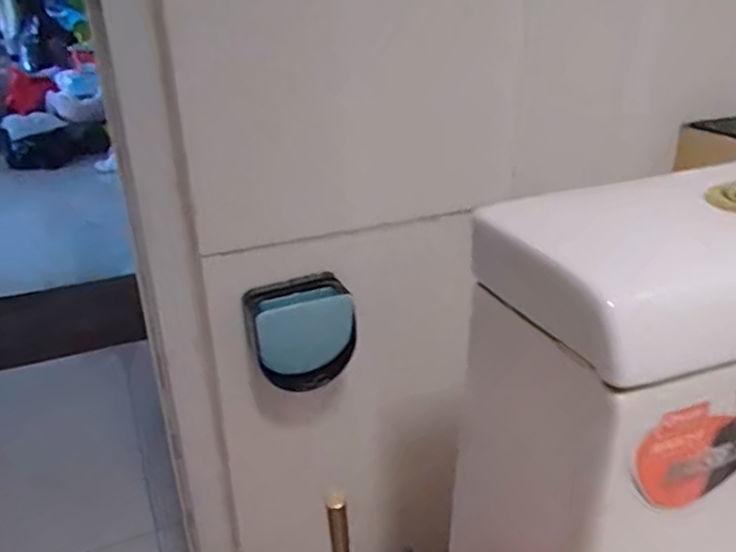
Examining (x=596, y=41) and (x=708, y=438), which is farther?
(x=596, y=41)

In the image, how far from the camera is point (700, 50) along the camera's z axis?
2.076 ft

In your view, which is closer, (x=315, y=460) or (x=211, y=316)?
(x=211, y=316)

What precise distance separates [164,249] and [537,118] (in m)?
0.366

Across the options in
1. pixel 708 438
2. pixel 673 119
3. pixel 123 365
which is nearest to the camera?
pixel 708 438

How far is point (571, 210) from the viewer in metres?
0.372

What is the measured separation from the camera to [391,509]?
661 millimetres

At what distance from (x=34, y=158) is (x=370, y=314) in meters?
1.997

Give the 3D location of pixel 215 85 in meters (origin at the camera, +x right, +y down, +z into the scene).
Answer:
(-0.113, -0.141, 0.469)

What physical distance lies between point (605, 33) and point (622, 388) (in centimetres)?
42.3

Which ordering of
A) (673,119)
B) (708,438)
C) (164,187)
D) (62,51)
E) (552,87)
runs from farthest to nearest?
(62,51) > (673,119) > (552,87) > (164,187) > (708,438)

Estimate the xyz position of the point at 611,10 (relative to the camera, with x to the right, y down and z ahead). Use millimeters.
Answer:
(225, -245, 586)

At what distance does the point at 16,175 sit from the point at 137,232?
184.4 centimetres

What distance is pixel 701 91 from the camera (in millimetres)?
655

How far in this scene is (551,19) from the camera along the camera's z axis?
55.9 cm

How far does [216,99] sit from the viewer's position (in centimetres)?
47.6

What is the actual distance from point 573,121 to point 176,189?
1.243 feet

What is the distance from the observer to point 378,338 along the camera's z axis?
60.5 cm

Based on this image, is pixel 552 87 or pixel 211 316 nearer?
pixel 211 316

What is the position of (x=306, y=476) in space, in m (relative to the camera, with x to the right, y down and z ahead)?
(-0.062, 0.202, 0.640)

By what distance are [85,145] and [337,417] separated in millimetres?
1973

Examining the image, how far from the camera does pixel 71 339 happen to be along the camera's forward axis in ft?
4.736

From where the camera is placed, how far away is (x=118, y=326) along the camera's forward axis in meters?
1.489
